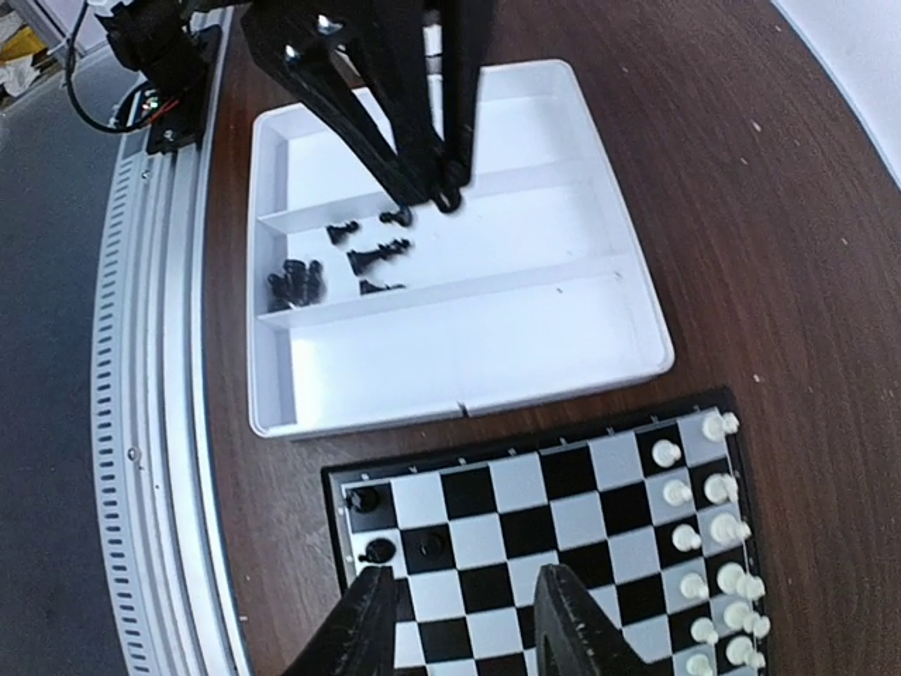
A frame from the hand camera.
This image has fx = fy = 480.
1. Verify: TCP axis passes within 0.035 m of the glossy black chessman at pixel column 368, row 288.
(A) No (B) Yes
A
2. Where does the chessboard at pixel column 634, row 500 sit laterally compared with the fingertips?
(A) 0.110 m right (B) 0.110 m left
A
3. How far forward is the glossy black chessman at pixel column 368, row 288, measured from the fingertips along where the gripper points?
(A) 0.128 m (B) 0.524 m (C) 1.060 m (D) 0.259 m
D
4. How far in the gripper's pointing direction does the chessboard lie beyond the fingertips?
(A) 0.720 m (B) 0.328 m (C) 0.068 m (D) 0.150 m
D
